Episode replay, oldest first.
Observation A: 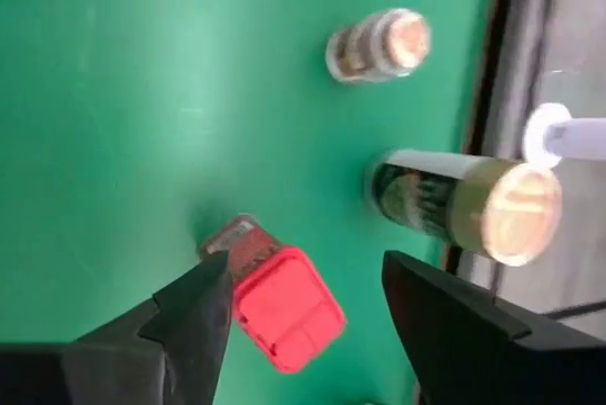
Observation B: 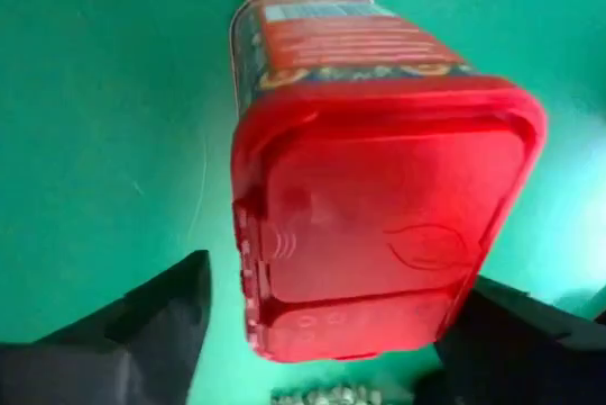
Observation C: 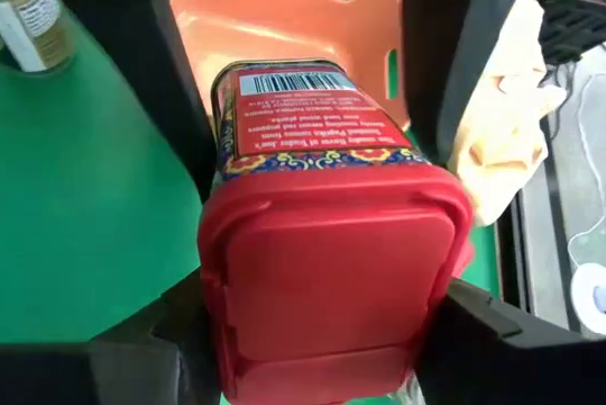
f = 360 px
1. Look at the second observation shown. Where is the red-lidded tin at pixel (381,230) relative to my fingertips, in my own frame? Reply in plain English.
For the jaws to reach the red-lidded tin at pixel (381,230), they need to travel 0.7 cm right, 3.0 cm up and 3.9 cm back.
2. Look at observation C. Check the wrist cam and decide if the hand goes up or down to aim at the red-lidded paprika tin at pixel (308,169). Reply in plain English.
In image space, the end effector points at the red-lidded paprika tin at pixel (308,169) after moving up.
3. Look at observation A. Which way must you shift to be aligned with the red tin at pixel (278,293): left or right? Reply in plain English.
To reach the red tin at pixel (278,293), the hand has to go left.
